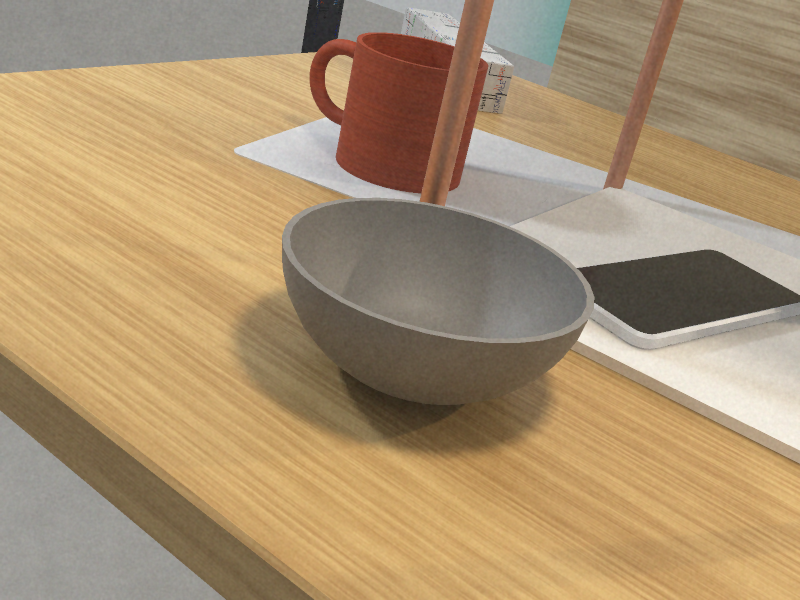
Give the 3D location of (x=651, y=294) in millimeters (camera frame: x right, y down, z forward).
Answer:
(126, -3, 479)

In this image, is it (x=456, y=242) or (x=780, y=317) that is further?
(x=780, y=317)

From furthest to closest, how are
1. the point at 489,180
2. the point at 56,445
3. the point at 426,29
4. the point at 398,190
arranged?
the point at 426,29, the point at 489,180, the point at 398,190, the point at 56,445

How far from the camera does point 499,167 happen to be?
0.660 metres

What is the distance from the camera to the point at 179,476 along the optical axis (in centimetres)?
30.6

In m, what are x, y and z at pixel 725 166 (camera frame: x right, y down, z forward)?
(0.268, -0.110, 0.791)

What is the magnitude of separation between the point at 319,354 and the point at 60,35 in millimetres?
4100

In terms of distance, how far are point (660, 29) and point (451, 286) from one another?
279 millimetres

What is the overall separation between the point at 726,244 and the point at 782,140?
56.6cm

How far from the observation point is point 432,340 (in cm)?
32.3

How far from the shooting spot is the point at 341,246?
0.417m

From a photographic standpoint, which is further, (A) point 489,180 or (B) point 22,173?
(A) point 489,180

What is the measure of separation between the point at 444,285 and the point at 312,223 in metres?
0.070

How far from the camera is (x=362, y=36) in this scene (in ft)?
1.916

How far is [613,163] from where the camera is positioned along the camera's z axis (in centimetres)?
64.9

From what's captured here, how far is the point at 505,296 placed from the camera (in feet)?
1.388

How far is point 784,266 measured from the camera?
0.582m

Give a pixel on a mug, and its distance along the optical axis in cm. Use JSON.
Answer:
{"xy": [392, 106], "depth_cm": 55.7}
